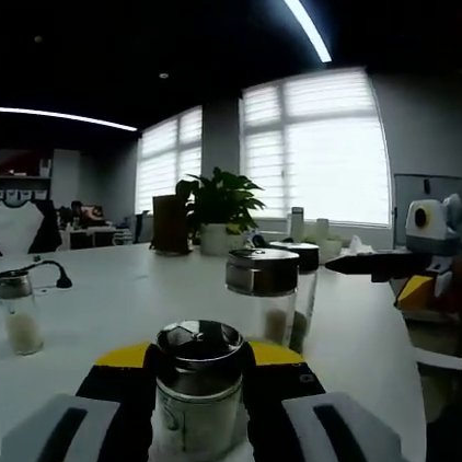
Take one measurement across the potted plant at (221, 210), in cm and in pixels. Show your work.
Real size ≈ 30.1 cm
Edges: (188, 221), (256, 199)
Size in the image = √((256 − 188)² + (221 − 199)²) = 71 px
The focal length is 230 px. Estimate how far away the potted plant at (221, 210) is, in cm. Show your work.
Depth = focal length × real size ÷ size in the image = 230 × 30.1 ÷ 71 = 97.5 cm
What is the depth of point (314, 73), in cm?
188.2
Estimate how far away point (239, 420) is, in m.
0.131
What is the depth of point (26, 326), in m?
0.185
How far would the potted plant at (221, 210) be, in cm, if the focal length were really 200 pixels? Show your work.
Depth = focal length × real size ÷ size in the image = 200 × 30.1 ÷ 71 = 84.8 cm
